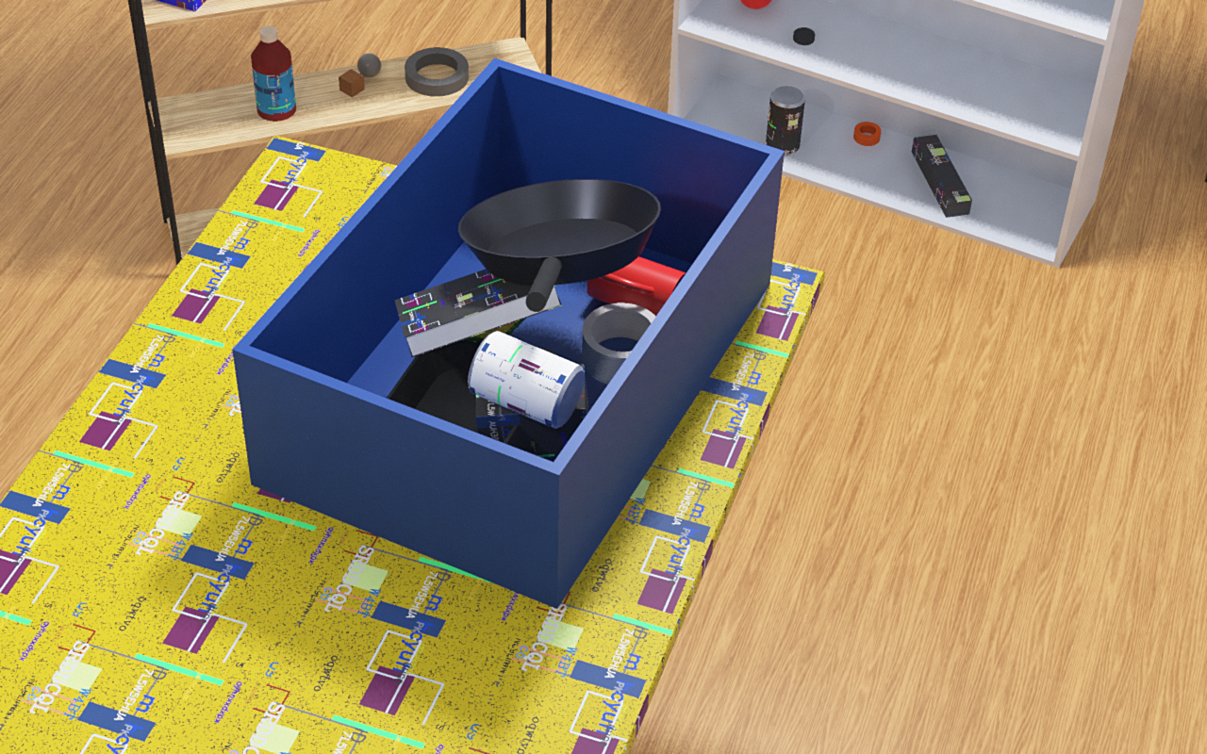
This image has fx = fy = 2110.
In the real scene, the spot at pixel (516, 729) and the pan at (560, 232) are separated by 0.64m, point to point.
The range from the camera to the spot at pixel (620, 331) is 2.63m.
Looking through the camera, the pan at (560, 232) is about 2.54m away.
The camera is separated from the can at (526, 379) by 2.27m.
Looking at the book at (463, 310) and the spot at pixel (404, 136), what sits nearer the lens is the book at (463, 310).
